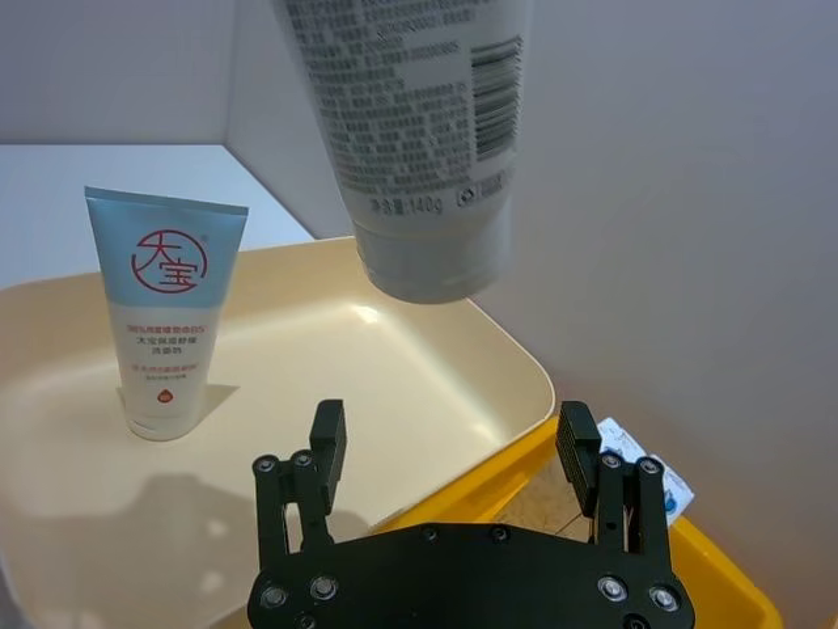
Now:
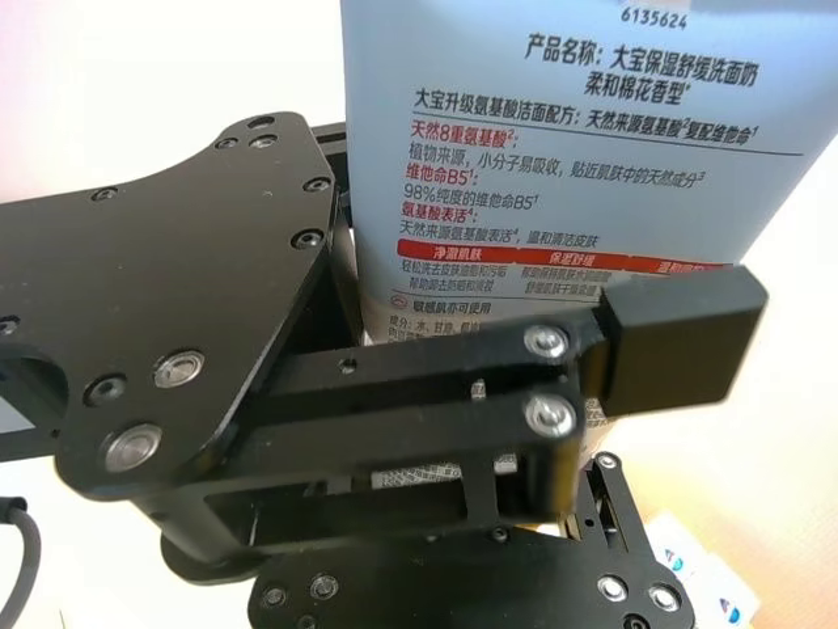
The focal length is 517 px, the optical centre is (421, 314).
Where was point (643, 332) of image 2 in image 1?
moved
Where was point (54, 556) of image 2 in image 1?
out of view
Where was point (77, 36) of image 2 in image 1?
out of view
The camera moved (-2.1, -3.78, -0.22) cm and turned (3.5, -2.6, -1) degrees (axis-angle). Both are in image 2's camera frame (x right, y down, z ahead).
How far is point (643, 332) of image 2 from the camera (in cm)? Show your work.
Same point in image 1: it moved, so can't triangulate
Depth by eye: about 6.4 cm
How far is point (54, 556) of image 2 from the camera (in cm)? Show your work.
Same point in image 1: out of view, so can't triangulate
Depth by eye: about 30.9 cm
